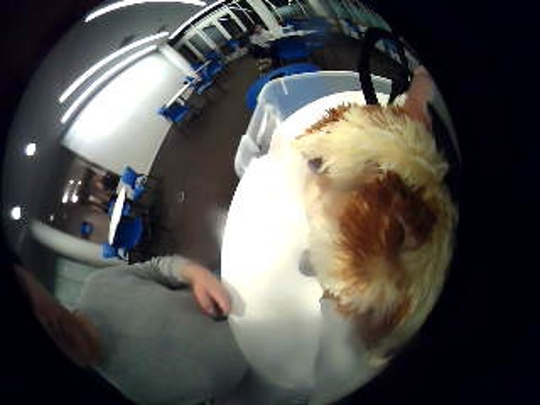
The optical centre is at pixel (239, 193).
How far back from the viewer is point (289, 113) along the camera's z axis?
0.32 metres
